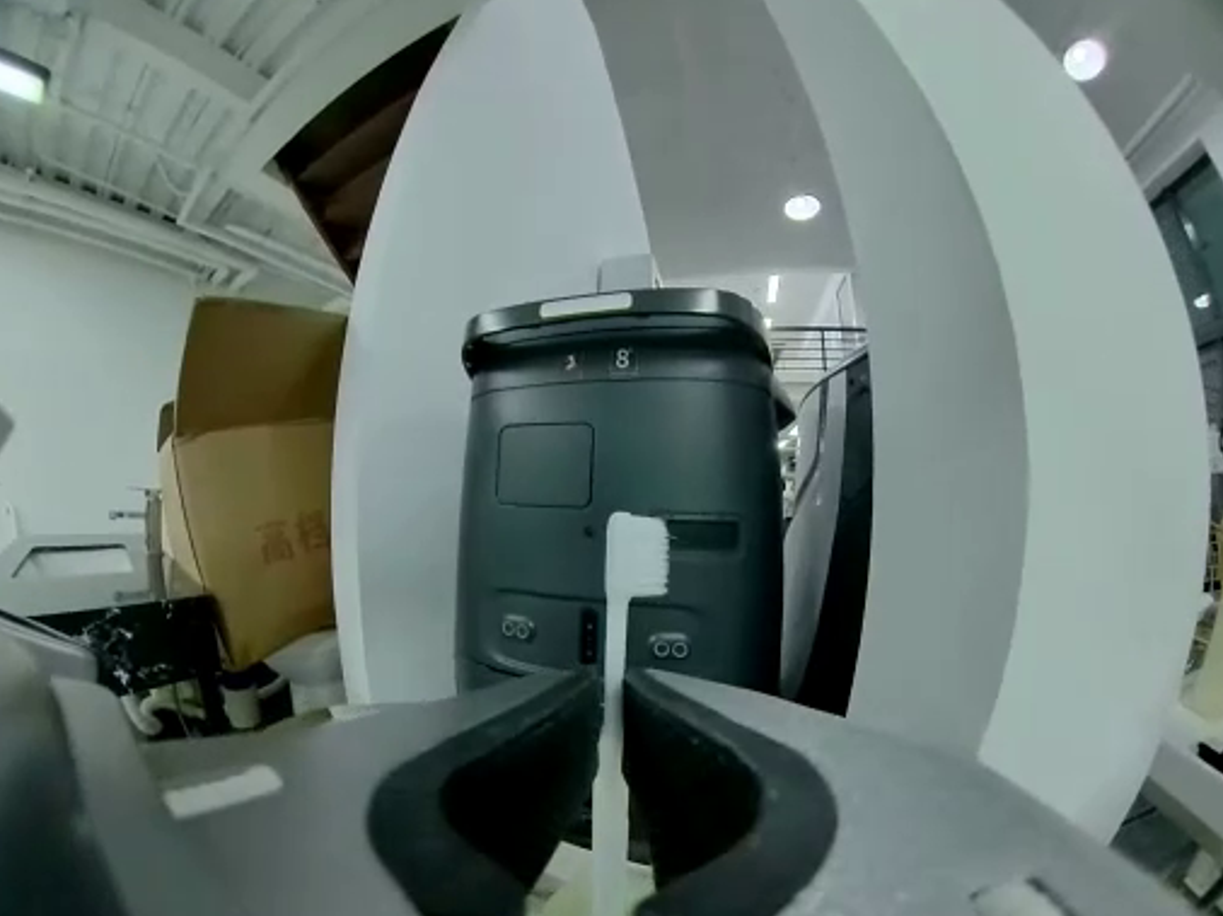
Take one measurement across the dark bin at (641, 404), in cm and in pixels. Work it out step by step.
True size ~ 47.9 cm
Edges: (464, 487), (778, 492)
Apparent size = sqrt((778 - 464)**2 + (492 - 487)**2) = 314 px
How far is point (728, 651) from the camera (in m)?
0.47
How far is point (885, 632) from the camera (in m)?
0.28
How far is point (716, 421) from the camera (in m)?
0.47
